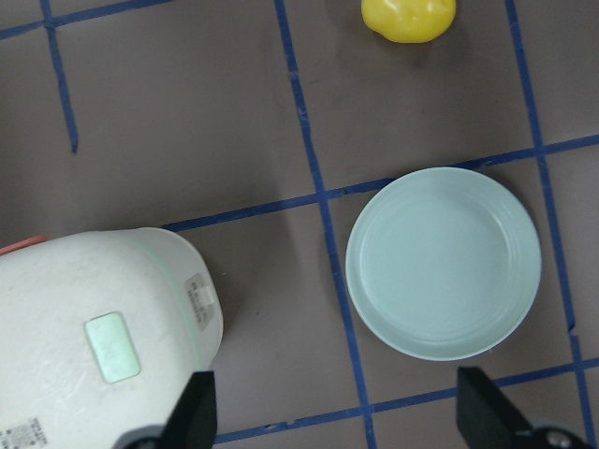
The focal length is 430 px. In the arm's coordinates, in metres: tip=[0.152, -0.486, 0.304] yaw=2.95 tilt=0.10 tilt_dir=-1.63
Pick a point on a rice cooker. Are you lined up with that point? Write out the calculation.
Rice cooker: at (94, 309)
Where the gripper would land: (317, 280)
Gap right in the image ≈ -0.151 m
Gap up in the image ≈ 0.006 m (measured in the arm's xy plane; from this camera angle, the point appears below the landing spot)
Image right, in the arm's axes = (cos(yaw), sin(yaw)) = (cos(2.95), sin(2.95)) = (-0.982, 0.190)
Image up, in the arm's axes = (-sin(yaw), cos(yaw)) = (-0.190, -0.982)
Move = gap right × image right + gap up × image up = -0.151 × (-0.982, 0.190) + 0.006 × (-0.190, -0.982) = (0.147, -0.035) m
Target = tip + move = (0.152, -0.486) + (0.147, -0.035) = (0.299, -0.521) m
Length of the move = √(0.147² + (-0.035)²) = 0.151 m
Lined up (within 0.02 m)? 0.151 ≥ 0.02, so no
